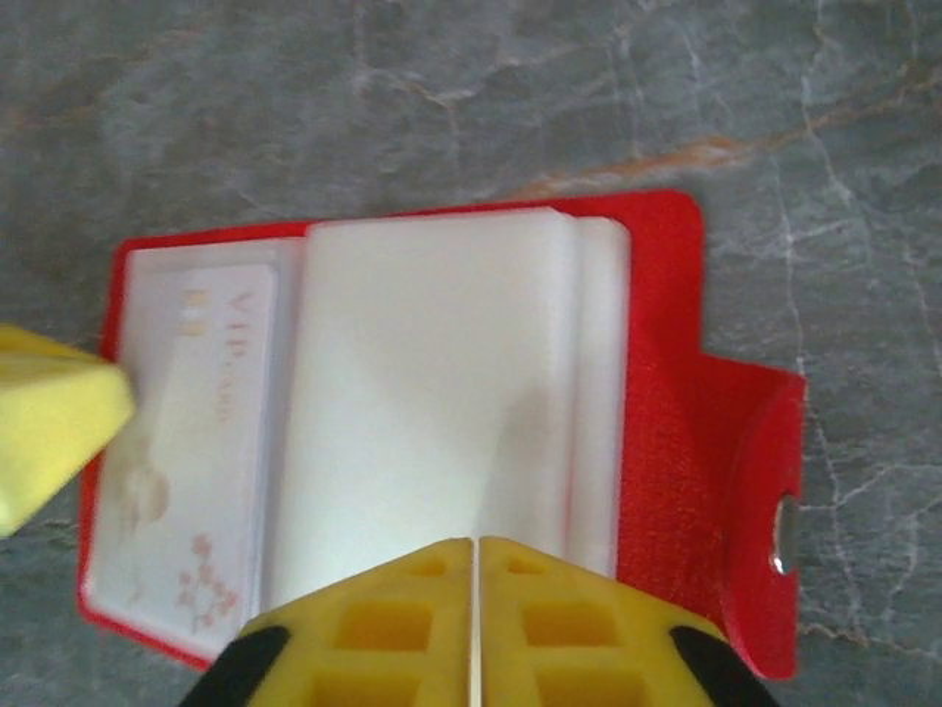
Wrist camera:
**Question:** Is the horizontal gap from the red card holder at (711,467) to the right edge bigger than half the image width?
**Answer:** no

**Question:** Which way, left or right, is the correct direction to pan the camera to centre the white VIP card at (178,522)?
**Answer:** left

